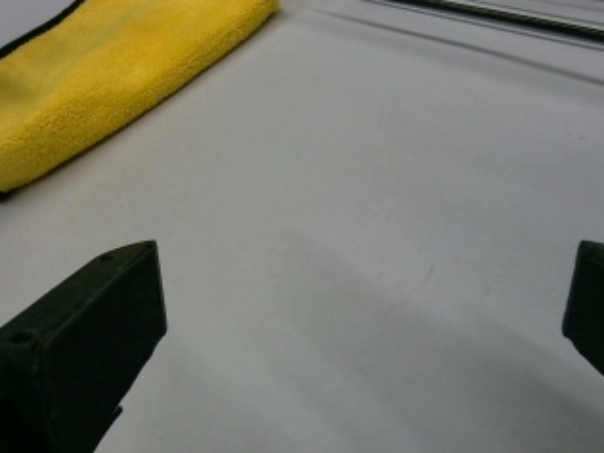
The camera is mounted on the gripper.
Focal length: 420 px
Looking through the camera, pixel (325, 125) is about 20 cm away.
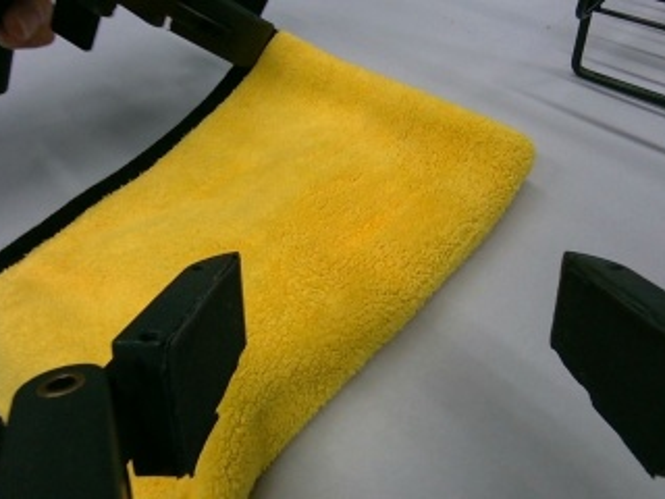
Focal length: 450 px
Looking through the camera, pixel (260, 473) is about 14 cm away.
